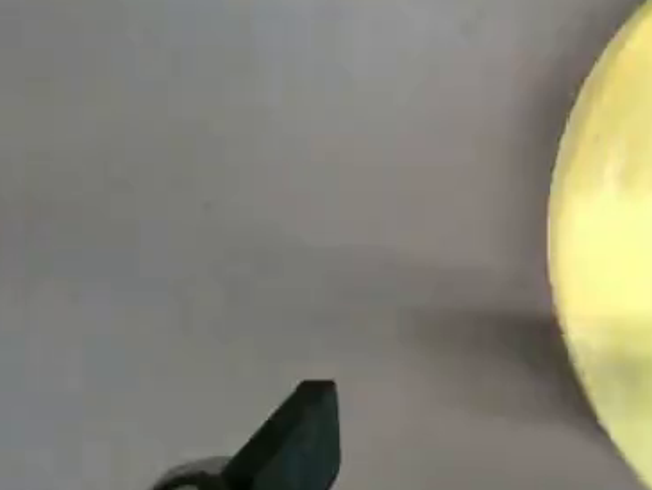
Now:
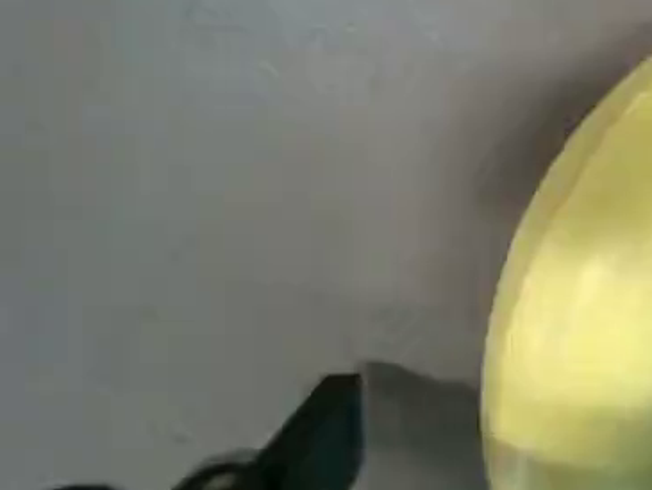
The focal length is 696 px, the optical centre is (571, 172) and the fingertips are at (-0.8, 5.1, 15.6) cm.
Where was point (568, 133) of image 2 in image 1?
[581, 83]
